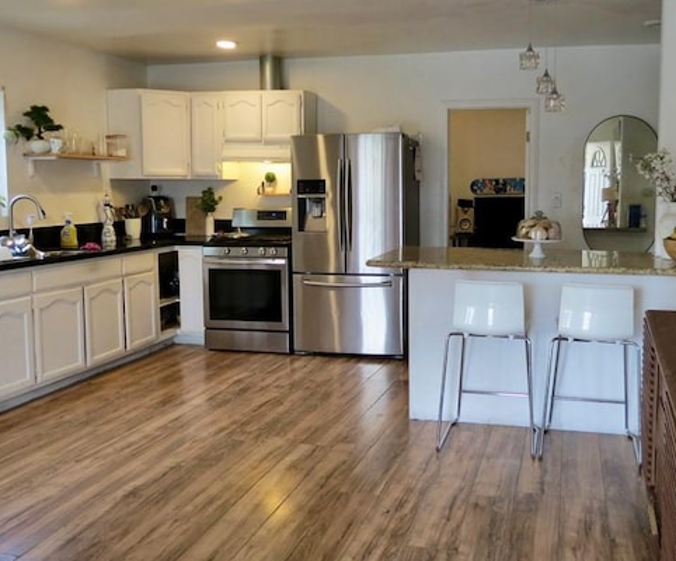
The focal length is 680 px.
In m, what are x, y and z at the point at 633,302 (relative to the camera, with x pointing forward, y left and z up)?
(3.25, -1.43, -0.11)

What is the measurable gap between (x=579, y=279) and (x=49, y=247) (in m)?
3.67

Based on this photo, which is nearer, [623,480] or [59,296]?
[623,480]

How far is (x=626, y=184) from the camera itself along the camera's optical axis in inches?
209

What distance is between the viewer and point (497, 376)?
149 inches

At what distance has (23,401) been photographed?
14.0ft

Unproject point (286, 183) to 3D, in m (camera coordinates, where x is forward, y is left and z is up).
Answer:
(5.91, 0.44, 0.85)

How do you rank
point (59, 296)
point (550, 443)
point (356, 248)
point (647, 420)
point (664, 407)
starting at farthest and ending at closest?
point (356, 248) → point (59, 296) → point (550, 443) → point (647, 420) → point (664, 407)

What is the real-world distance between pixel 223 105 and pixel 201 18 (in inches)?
53.7

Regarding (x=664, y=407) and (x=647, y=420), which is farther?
(x=647, y=420)

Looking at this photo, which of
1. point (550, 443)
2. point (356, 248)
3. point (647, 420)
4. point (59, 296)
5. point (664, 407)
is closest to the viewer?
point (664, 407)

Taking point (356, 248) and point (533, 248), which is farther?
point (356, 248)

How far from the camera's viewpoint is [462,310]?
3450mm

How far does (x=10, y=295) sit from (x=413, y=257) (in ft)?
7.63

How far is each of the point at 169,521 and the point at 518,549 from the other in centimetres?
135

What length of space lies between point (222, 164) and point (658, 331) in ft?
13.7

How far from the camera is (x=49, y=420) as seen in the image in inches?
157

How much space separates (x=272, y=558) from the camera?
8.11 feet

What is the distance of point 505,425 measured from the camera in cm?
377

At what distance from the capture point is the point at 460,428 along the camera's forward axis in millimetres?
3741

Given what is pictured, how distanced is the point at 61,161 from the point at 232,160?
1314 mm

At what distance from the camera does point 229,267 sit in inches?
216

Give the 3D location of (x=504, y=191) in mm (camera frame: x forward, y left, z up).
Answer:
(7701, -1908, 1023)
